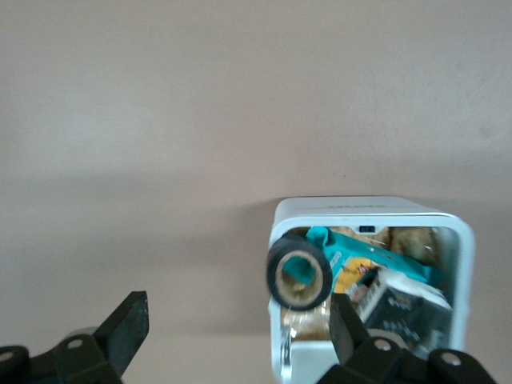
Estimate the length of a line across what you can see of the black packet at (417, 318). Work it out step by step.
Actual span: about 6.7 cm
Endpoints: (367, 291), (447, 334)
Span in pixels = sqrt((447 - 367)^2 + (334 - 291)^2) = 91 px
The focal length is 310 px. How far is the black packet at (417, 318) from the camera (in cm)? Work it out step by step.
Depth = focal length * actual span / span in pixels = 310 * 6.7 / 91 = 22.8 cm
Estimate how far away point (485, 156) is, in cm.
32.7
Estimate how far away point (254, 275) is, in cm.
36.6
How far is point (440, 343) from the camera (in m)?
0.230
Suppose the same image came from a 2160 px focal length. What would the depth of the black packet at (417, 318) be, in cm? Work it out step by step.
Depth = focal length * actual span / span in pixels = 2160 * 6.7 / 91 = 159.0 cm
